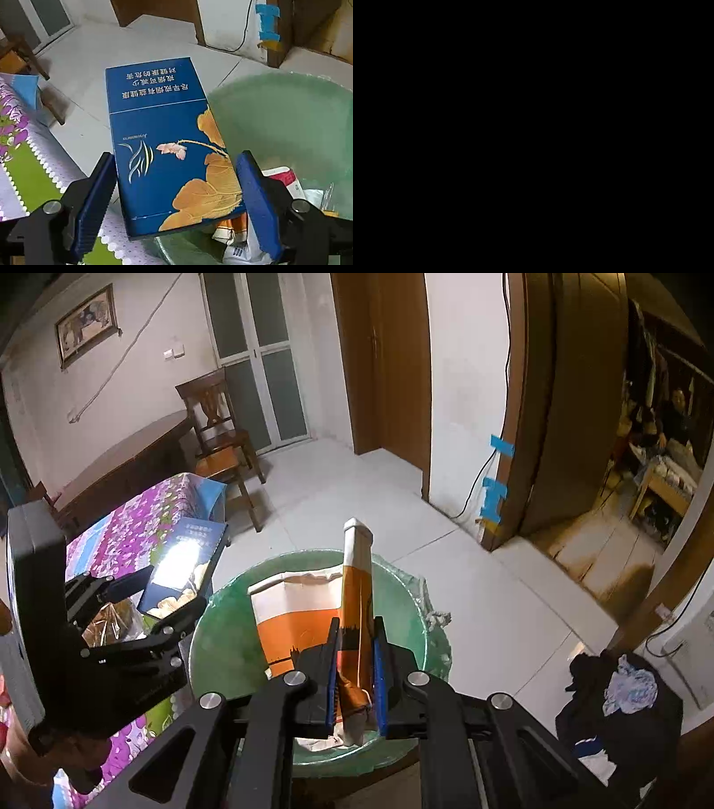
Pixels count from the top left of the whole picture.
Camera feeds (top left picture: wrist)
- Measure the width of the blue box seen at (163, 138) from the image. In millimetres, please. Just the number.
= 53
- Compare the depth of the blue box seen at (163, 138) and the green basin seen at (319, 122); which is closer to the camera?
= blue box
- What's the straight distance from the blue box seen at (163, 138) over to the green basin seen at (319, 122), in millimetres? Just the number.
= 224
